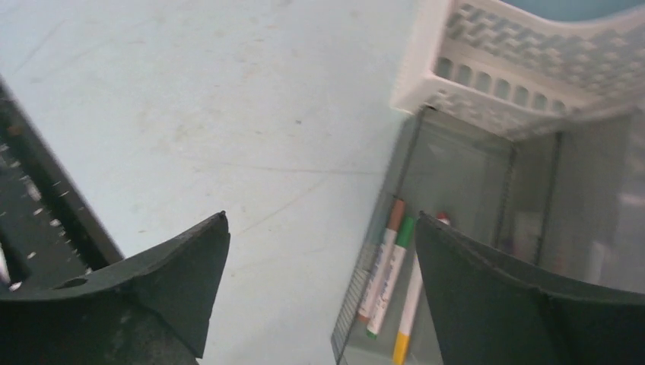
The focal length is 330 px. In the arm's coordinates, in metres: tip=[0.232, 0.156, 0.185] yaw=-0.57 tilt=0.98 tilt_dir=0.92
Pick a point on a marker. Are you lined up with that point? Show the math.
Marker: at (375, 284)
Spot straight below the gripper: (302, 214)
Error right in the picture ≈ 0.071 m
Error up in the picture ≈ -0.068 m
Picture right, in the arm's axes = (cos(yaw), sin(yaw)) = (cos(-0.57), sin(-0.57)) = (0.842, -0.540)
Picture up, in the arm's axes = (-sin(yaw), cos(yaw)) = (0.540, 0.842)
Move = error right × picture right + error up × picture up = 0.071 × (0.842, -0.540) + (-0.068) × (0.540, 0.842) = (0.023, -0.096) m
Target = tip + move = (0.232, 0.156) + (0.023, -0.096) = (0.255, 0.060) m
Distance to move = √(0.023² + (-0.096)²) = 0.099 m
Lined up (within 0.02 m)? 0.099 ≥ 0.02, so no
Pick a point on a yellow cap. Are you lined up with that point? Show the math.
Yellow cap: at (399, 350)
Spot straight below the gripper: (302, 214)
Error right in the picture ≈ 0.097 m
Error up in the picture ≈ -0.134 m
Picture right, in the arm's axes = (cos(yaw), sin(yaw)) = (cos(-0.57), sin(-0.57)) = (0.842, -0.540)
Picture up, in the arm's axes = (-sin(yaw), cos(yaw)) = (0.540, 0.842)
Move = error right × picture right + error up × picture up = 0.097 × (0.842, -0.540) + (-0.134) × (0.540, 0.842) = (0.009, -0.165) m
Target = tip + move = (0.232, 0.156) + (0.009, -0.165) = (0.241, -0.009) m
Distance to move = √(0.009² + (-0.165)²) = 0.165 m
Lined up (within 0.02 m)? 0.165 ≥ 0.02, so no
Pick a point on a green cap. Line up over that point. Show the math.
Green cap: at (406, 230)
Spot straight below the gripper: (302, 214)
Error right in the picture ≈ 0.102 m
Error up in the picture ≈ -0.017 m
Picture right, in the arm's axes = (cos(yaw), sin(yaw)) = (cos(-0.57), sin(-0.57)) = (0.842, -0.540)
Picture up, in the arm's axes = (-sin(yaw), cos(yaw)) = (0.540, 0.842)
Move = error right × picture right + error up × picture up = 0.102 × (0.842, -0.540) + (-0.017) × (0.540, 0.842) = (0.077, -0.069) m
Target = tip + move = (0.232, 0.156) + (0.077, -0.069) = (0.309, 0.087) m
Distance to move = √(0.077² + (-0.069)²) = 0.103 m
Lined up before moving (within 0.02 m)? 0.103 ≥ 0.02, so no
